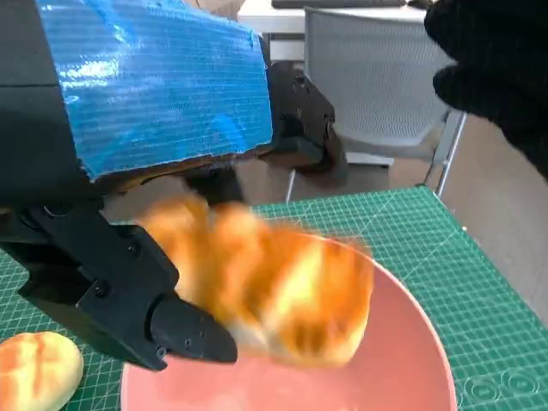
(1) Pick the farther one: point (387, 90) or point (498, 352).
Solution: Point (387, 90)
(2) Pick the farther one: point (441, 174) or point (21, 328).
Solution: Point (441, 174)
(3) Pick the farther one: point (319, 42) or point (171, 376).
Solution: Point (319, 42)
